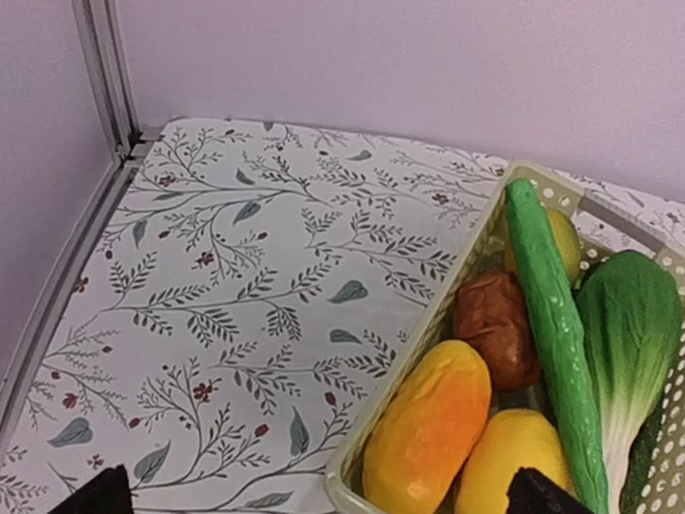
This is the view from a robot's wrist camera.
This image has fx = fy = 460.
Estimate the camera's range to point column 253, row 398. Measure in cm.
28.9
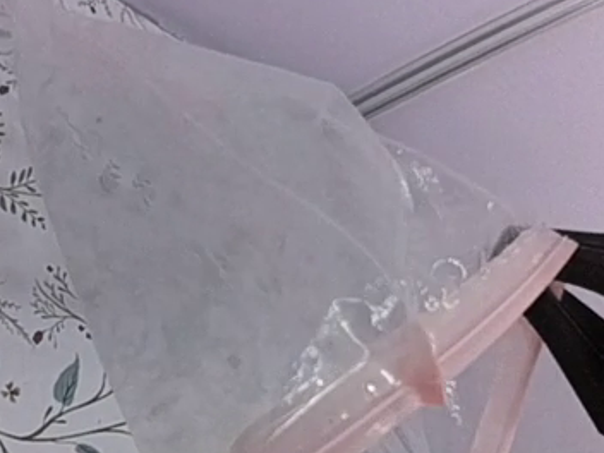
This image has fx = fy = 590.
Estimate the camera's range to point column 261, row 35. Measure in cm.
62.2
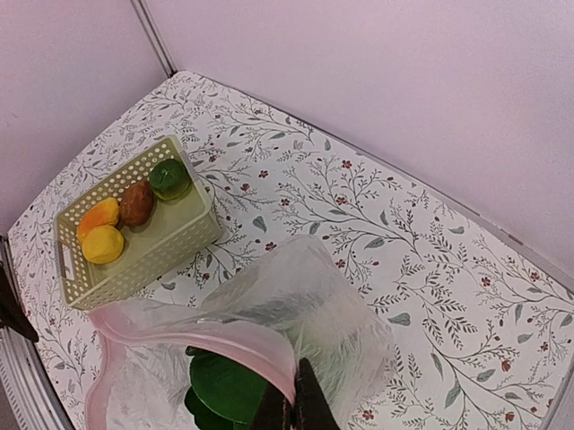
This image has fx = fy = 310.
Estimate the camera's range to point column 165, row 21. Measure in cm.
65.2
